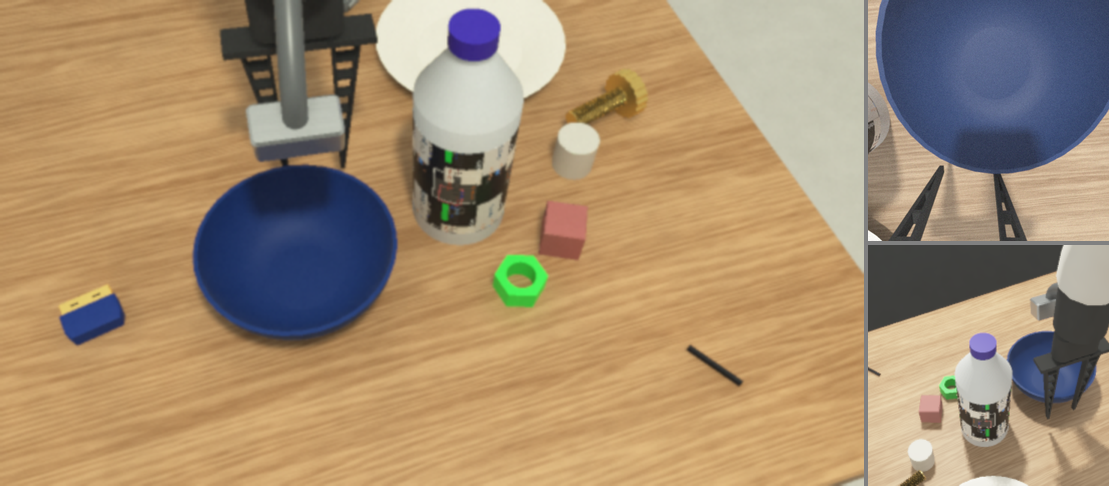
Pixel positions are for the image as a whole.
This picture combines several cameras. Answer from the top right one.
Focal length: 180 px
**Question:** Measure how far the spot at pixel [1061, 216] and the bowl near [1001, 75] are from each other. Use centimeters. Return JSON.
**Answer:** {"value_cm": 15.5}

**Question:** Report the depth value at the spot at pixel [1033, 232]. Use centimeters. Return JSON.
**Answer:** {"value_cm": 19.2}

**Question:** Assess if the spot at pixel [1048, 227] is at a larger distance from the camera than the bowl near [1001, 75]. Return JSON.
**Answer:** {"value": true}

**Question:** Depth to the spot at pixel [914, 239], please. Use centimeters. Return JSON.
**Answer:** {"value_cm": 7.5}

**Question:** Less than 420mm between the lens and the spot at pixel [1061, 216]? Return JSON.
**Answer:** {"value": true}

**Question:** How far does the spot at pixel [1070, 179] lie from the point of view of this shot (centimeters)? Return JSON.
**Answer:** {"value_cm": 17.5}

